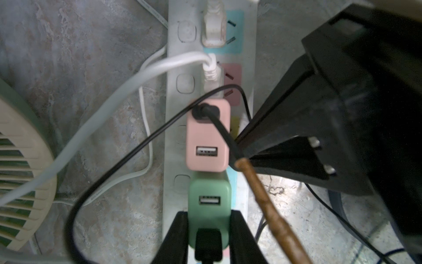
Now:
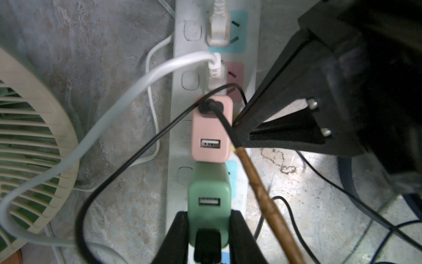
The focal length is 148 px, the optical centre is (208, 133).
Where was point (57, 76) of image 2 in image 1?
[38, 90]
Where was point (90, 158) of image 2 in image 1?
[71, 175]
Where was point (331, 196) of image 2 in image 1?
[321, 218]
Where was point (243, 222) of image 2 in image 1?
on the gripper
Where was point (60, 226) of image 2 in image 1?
[39, 245]
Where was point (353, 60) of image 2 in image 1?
moved
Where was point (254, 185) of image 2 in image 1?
moved
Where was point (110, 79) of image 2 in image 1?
[93, 94]
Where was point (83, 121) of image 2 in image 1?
[65, 136]
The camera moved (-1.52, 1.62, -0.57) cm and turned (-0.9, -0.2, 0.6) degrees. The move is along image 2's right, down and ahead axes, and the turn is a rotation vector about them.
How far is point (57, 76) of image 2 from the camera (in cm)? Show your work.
In image 1: (38, 90)
Lens distortion: small
With the camera's turn undone = (38, 90) rotated by (0.9, 0.2, -0.6) degrees = (38, 89)
Parallax in x = 38 - 57 = -19 px
Pixels from centre = 38 - 208 = -170 px
Depth = (focal length * move right - pixels from centre * move ahead) / parallax = (148 * (-1.52) - (-170) * (-0.57)) / (-19) = (-224.96 - 96.9) / (-19) = -321.86 / (-19) = 16.9 cm
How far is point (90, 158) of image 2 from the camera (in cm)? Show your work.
In image 1: (71, 175)
Lens distortion: small
With the camera's turn undone = (71, 175) rotated by (0.9, 0.2, -0.6) degrees = (73, 174)
Parallax in x = 73 - 90 = -17 px
Pixels from centre = 73 - 208 = -135 px
Depth = (focal length * move right - pixels from centre * move ahead) / parallax = (148 * (-1.52) - (-135) * (-0.57)) / (-17) = (-224.96 - 76.95) / (-17) = -301.91 / (-17) = 17.8 cm
